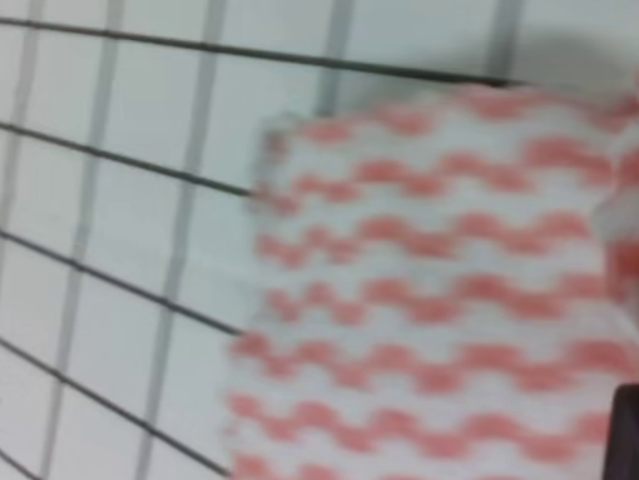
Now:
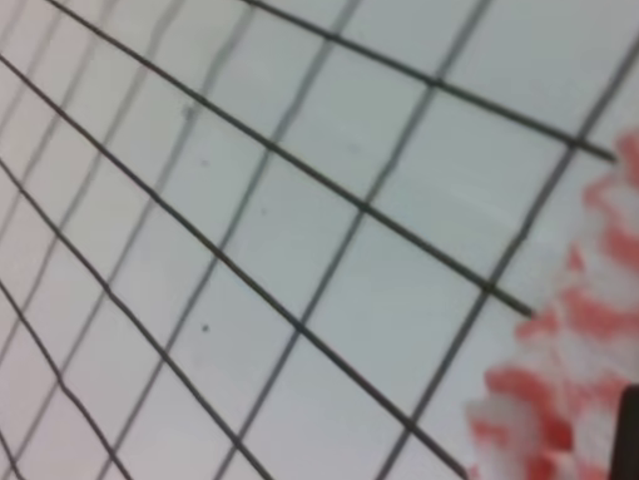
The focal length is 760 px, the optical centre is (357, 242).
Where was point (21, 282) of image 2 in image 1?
out of view
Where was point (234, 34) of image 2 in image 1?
out of view
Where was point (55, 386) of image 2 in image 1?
out of view
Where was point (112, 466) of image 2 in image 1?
out of view
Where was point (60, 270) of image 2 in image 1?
out of view
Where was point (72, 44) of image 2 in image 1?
out of view
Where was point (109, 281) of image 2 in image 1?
out of view
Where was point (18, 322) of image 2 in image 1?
out of view
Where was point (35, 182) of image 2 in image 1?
out of view
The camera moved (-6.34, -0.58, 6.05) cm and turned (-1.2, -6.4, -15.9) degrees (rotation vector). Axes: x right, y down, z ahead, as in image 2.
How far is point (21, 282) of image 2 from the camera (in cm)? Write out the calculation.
Same point in image 1: out of view, so can't triangulate
Estimated depth: about 31.6 cm
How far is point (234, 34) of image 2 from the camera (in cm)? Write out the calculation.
Same point in image 1: out of view, so can't triangulate
Estimated depth: about 25.9 cm
